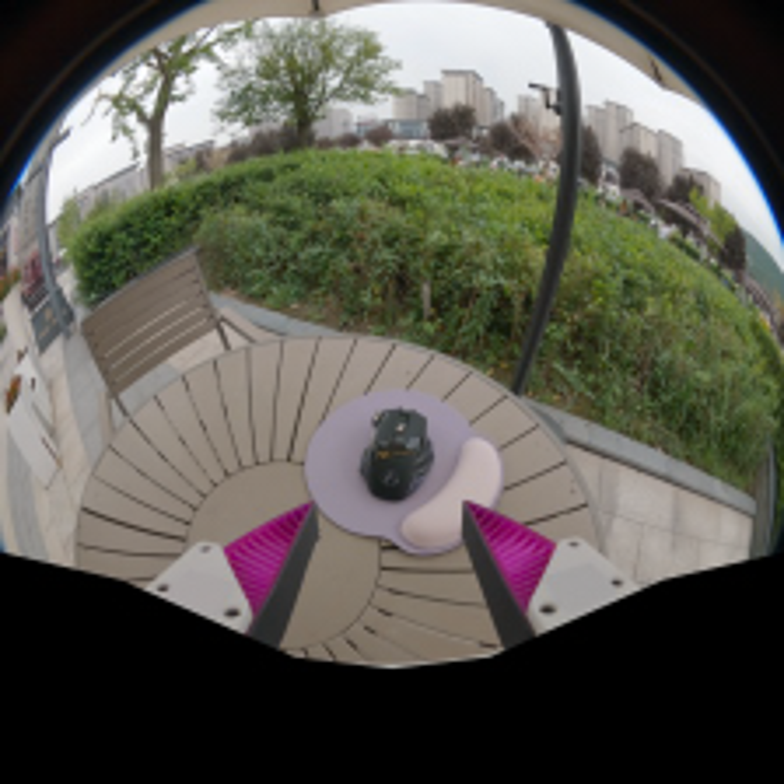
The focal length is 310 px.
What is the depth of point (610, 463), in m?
1.211
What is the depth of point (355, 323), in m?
1.961
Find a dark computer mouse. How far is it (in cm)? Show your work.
Position in the image: (397, 460)
Endpoints: (365, 455), (432, 455)
Size in pixels = 432 - 365 = 67 px
Physical size ~ 8.1 cm
Depth = focal length * physical size / size in pixels = 310 * 8.1 / 67 = 37.5 cm
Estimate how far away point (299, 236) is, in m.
2.039
